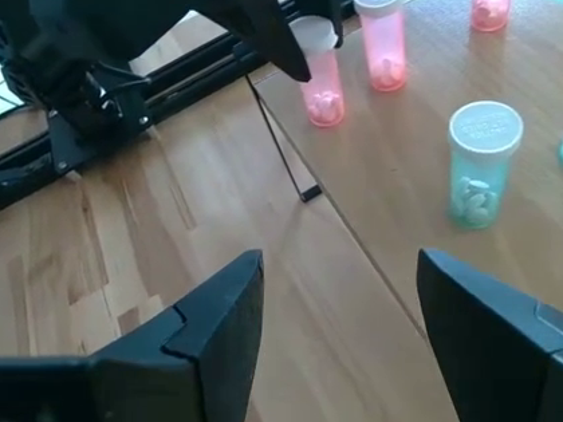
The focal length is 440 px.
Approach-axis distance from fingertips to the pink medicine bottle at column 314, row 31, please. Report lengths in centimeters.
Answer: 14.9 centimeters
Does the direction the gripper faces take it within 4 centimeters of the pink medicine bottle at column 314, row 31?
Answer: No
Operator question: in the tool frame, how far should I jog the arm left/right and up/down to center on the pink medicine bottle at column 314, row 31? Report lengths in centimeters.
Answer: Left 0.7 centimeters / up 5.4 centimeters
